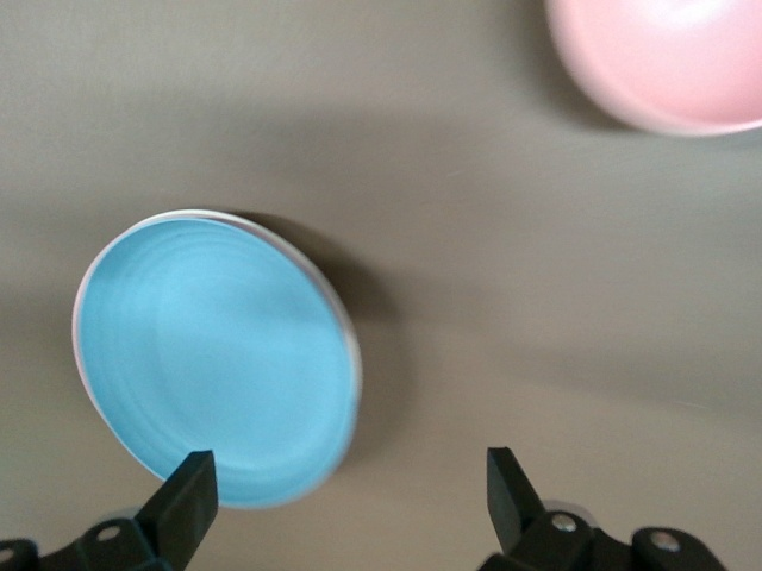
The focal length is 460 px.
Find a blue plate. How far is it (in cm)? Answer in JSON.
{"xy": [216, 344], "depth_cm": 32.2}
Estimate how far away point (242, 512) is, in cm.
37.9
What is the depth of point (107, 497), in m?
0.406
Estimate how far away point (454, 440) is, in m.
0.325
